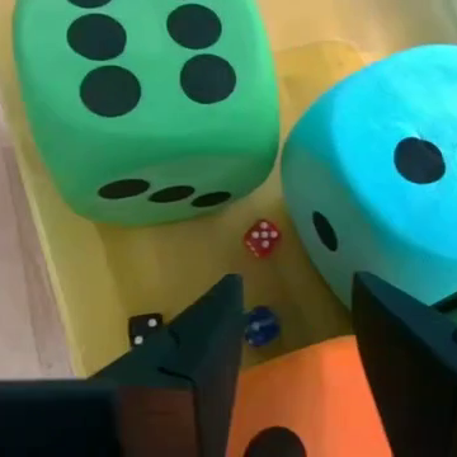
[request] How big is the sideways gap from the hand to the yellow tray seen at (88, 305), and which way? A rough figure will do. Don't use digits.
[reply] nine centimetres left
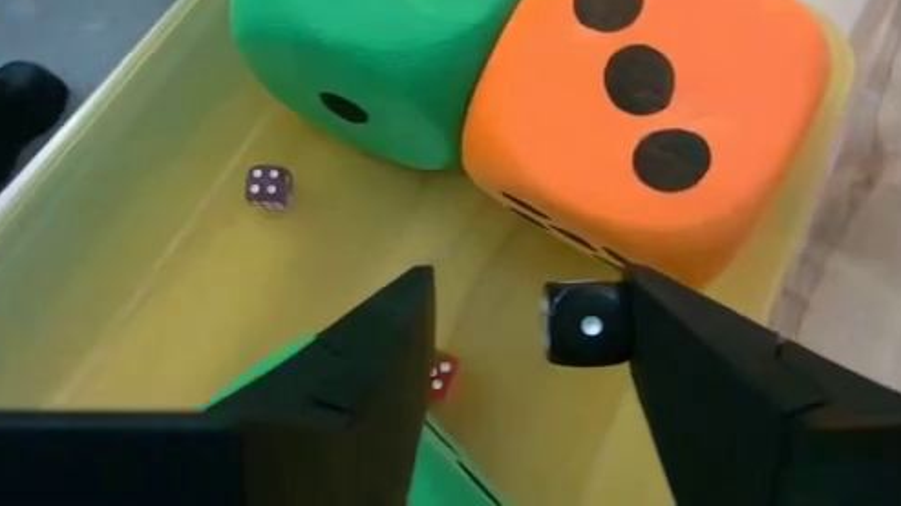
[request] How big is the sideways gap from the hand to the yellow tray seen at (128, 313), and which way? A rough figure will do. Don't use digits.
[reply] fourteen centimetres left
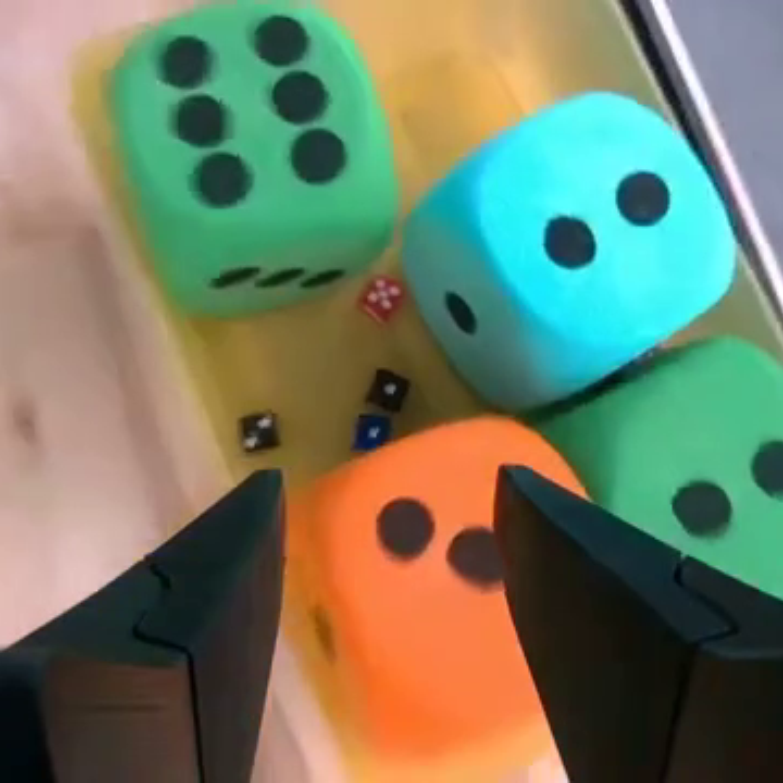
[request] How big is the sideways gap from the hand to the shallow yellow tray seen at (216, 357), and which way? A rough figure will do. Don't use digits.
[reply] six centimetres left
